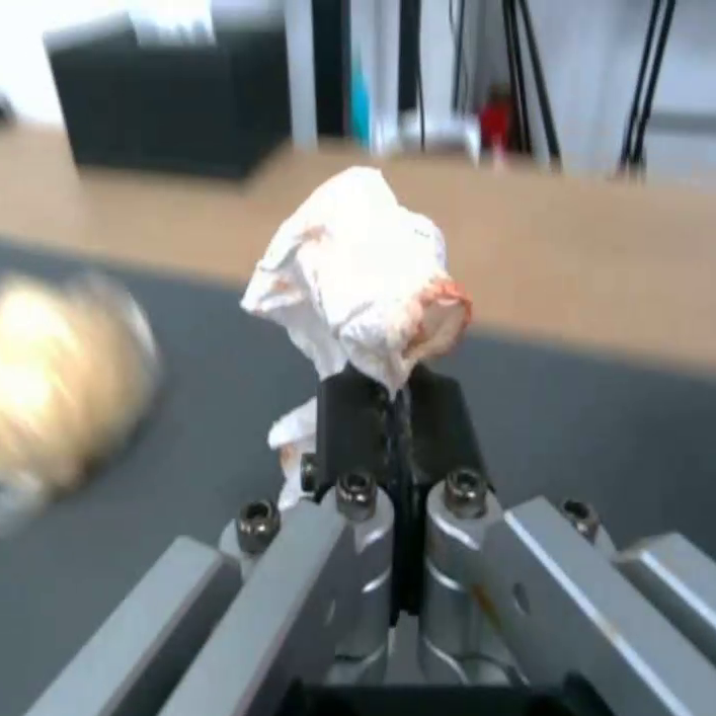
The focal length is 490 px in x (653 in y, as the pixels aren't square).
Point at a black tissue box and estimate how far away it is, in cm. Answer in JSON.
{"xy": [168, 107], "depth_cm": 45.4}
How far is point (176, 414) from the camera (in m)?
0.260
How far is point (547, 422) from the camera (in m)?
0.248
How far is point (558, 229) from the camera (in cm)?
39.0
